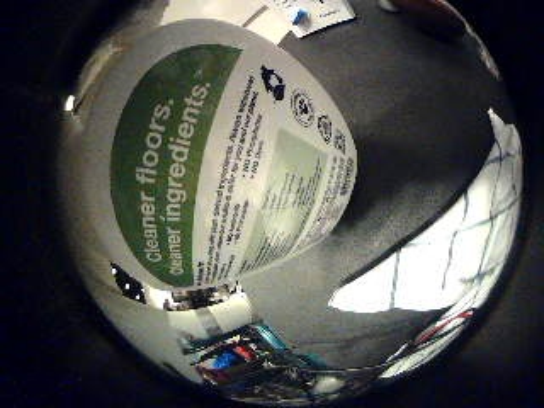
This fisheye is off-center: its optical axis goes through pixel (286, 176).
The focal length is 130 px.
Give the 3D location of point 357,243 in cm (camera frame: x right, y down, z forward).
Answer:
(6.2, 6.5, 9.9)

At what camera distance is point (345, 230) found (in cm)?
10.9

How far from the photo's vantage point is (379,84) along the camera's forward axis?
0.359 ft

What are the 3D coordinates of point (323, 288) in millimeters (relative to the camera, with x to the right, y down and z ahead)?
(37, 125, 105)

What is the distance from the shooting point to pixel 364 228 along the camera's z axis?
0.324ft

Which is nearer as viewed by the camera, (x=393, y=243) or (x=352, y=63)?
(x=393, y=243)

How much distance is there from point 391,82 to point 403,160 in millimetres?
96

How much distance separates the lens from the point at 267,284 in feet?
0.500

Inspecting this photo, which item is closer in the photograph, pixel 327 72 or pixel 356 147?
pixel 356 147

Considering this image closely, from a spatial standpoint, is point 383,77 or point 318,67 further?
point 318,67

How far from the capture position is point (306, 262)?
0.125m

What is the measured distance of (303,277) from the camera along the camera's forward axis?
0.402 feet

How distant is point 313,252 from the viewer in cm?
12.4

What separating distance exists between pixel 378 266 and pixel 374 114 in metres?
0.141

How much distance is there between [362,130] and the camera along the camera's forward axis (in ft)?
0.386

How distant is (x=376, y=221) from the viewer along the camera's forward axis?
9.4 cm

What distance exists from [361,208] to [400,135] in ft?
0.257

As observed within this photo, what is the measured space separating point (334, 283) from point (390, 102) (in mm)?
196

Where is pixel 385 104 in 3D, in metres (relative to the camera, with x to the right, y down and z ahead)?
(0.101, -0.072, 0.105)

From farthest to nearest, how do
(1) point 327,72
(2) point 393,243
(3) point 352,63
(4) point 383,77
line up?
(1) point 327,72, (3) point 352,63, (4) point 383,77, (2) point 393,243

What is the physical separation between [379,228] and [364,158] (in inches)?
2.57

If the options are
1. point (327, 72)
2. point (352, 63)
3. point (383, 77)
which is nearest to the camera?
point (383, 77)

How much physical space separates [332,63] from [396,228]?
9.34 inches
